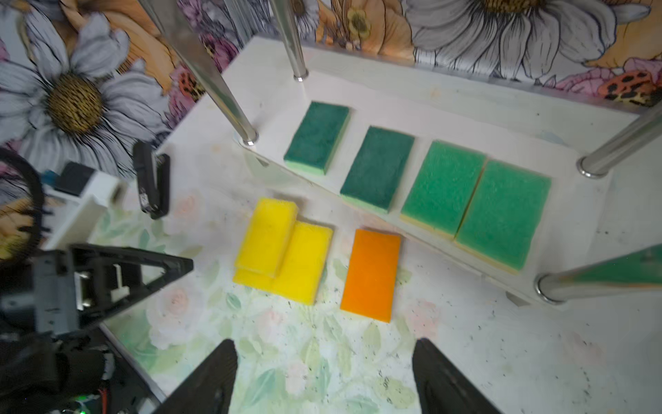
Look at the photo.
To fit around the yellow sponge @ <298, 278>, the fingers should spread 6 cm.
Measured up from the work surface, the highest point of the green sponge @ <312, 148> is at 9 cm.
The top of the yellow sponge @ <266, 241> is 4 cm above the work surface.
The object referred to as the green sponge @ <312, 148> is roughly 12 cm long.
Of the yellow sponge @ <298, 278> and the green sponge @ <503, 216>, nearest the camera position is the green sponge.
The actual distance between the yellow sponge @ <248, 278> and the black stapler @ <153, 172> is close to 32 cm.
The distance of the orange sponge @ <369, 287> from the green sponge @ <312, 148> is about 21 cm.
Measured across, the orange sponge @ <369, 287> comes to 7 cm.
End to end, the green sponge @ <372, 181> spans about 12 cm.
